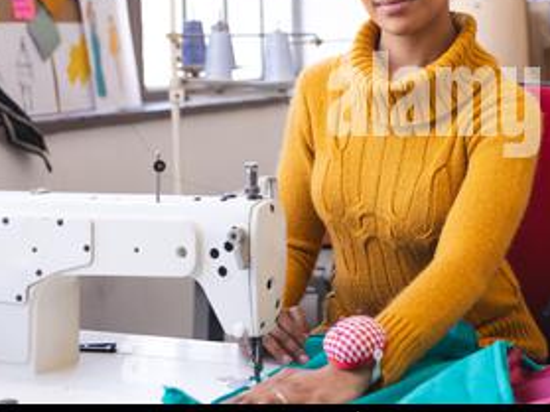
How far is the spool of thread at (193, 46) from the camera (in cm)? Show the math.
Endpoints: (193, 20), (193, 73)
Real size: about 12.8 cm
Apparent size = 73 - 20 = 53 px
Focal length: about 1190 px
Depth = focal length * real size / apparent size = 1190 * 12.8 / 53 = 287.4 cm
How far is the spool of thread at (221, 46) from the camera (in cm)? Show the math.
Endpoints: (224, 21), (218, 80)
Real size: about 14.5 cm
Apparent size = sqrt((224 - 218)^2 + (80 - 21)^2) = 59 px
Depth = focal length * real size / apparent size = 1190 * 14.5 / 59 = 292.5 cm
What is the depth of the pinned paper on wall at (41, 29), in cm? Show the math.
Endpoints: (39, 6), (44, 59)
Real size: about 12.1 cm
Apparent size = sqrt((44 - 39)^2 + (59 - 6)^2) = 53 px
Depth = focal length * real size / apparent size = 1190 * 12.1 / 53 = 271.7 cm
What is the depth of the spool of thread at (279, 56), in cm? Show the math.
Endpoints: (279, 29), (279, 82)
Real size: about 14.0 cm
Apparent size = 82 - 29 = 53 px
Depth = focal length * real size / apparent size = 1190 * 14.0 / 53 = 314.3 cm
